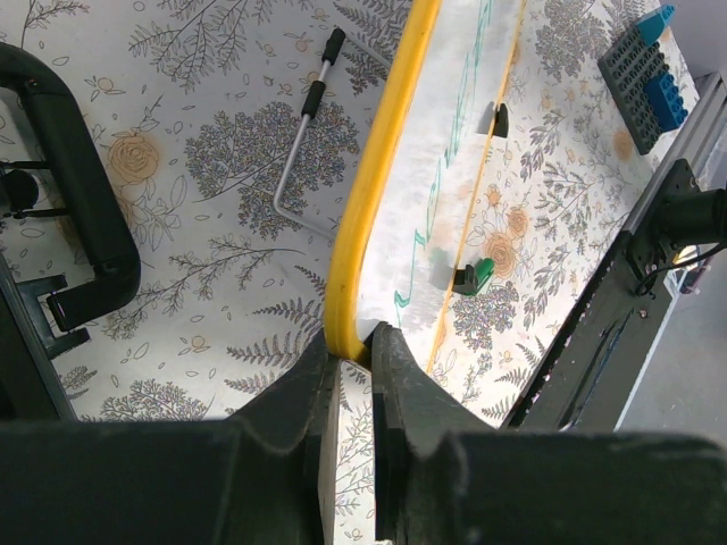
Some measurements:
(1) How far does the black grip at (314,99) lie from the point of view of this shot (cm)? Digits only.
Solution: 34.9
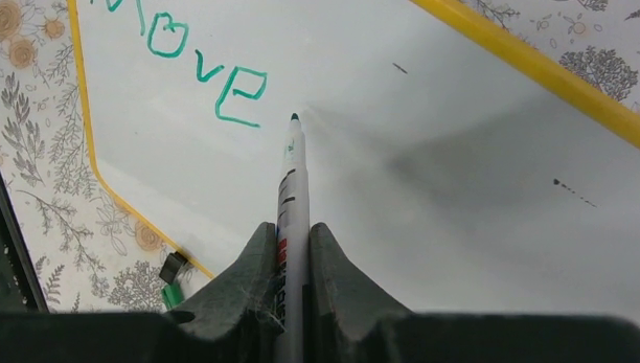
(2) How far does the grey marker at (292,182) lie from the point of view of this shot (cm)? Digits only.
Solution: 14.8
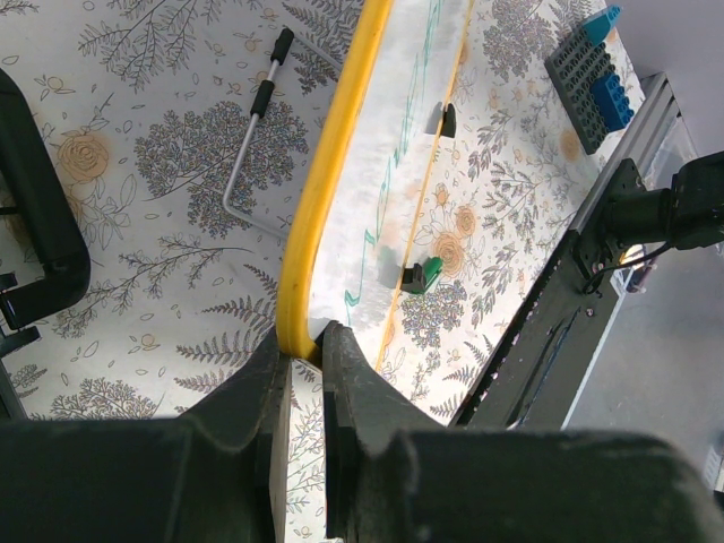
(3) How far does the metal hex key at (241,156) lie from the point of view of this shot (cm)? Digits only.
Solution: 33.4
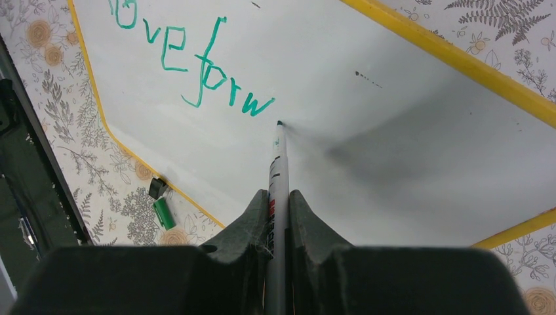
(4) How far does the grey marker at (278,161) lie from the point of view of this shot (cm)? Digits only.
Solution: 15.0
